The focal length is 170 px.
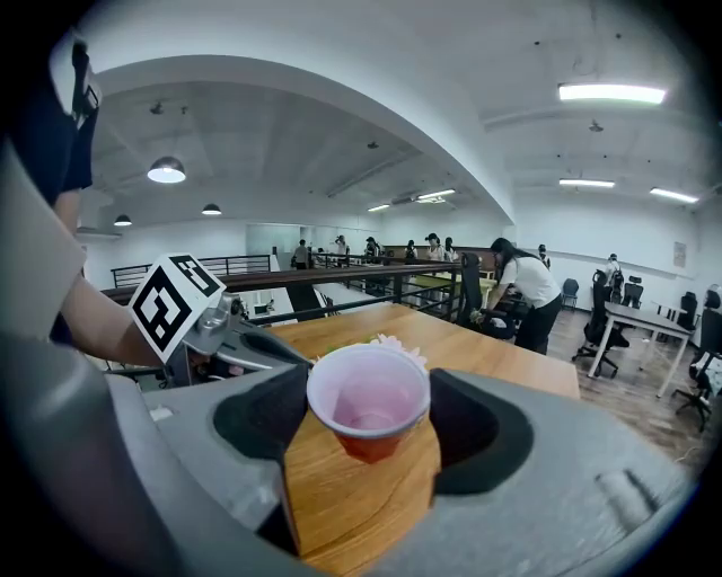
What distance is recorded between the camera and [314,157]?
3.441 metres

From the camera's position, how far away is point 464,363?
0.495 meters

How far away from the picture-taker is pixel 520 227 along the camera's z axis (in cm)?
373.0

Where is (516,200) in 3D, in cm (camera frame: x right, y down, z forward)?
(433.7, -244.8, 365.5)

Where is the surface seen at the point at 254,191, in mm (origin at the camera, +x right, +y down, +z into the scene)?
(-3449, -2914, 4348)

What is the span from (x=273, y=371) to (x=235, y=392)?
26mm

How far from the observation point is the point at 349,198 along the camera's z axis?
19.729 ft

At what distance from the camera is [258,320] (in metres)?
0.752

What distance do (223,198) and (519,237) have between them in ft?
28.507

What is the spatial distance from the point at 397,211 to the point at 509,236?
12.745 feet

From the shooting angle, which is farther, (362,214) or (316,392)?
(362,214)

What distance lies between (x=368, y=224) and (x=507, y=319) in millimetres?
5471

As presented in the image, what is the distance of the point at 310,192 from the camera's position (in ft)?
17.934

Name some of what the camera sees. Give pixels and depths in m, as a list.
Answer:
- cup (368,405): 0.104 m

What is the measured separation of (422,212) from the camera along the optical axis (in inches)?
223.14

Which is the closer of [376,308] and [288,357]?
[288,357]

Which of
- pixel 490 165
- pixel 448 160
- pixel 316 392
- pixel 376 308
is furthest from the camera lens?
pixel 490 165

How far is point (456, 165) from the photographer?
1601mm
